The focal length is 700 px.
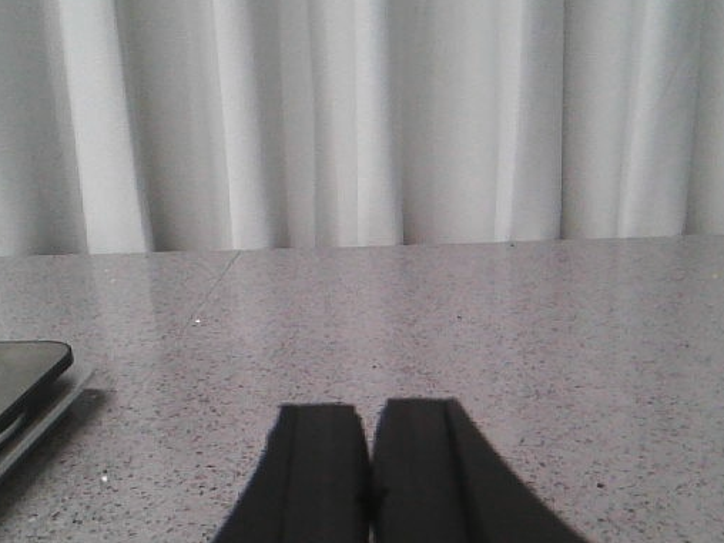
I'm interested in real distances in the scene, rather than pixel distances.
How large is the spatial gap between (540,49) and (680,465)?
435 millimetres

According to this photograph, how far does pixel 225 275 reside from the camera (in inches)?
24.55

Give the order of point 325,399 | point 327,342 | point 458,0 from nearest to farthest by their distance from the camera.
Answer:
1. point 325,399
2. point 327,342
3. point 458,0

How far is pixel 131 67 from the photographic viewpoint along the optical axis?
0.678 metres

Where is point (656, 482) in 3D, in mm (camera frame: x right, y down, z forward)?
(134, 96, 325)

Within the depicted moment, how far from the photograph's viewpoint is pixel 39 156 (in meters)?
0.723

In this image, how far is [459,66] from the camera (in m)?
0.679

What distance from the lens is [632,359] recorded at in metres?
0.441

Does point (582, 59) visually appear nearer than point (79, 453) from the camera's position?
No

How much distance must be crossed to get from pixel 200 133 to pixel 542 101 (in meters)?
0.338

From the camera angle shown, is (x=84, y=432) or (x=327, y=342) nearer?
(x=84, y=432)

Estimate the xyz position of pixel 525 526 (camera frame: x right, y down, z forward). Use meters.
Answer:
(0.017, 0.027, 0.074)

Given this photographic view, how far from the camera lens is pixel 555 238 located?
717 millimetres

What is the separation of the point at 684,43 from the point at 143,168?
0.531m

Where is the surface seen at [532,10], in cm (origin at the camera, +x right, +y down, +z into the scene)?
(15.4, -23.6, 64.0)

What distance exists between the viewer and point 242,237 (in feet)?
2.356

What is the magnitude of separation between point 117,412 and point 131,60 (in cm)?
40.8

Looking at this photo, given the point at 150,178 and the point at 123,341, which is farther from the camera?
the point at 150,178

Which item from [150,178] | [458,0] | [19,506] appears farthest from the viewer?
[150,178]

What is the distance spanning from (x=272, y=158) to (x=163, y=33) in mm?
158

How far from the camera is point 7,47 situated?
2.230 ft

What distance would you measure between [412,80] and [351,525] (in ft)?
2.116

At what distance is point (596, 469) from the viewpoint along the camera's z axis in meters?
0.334
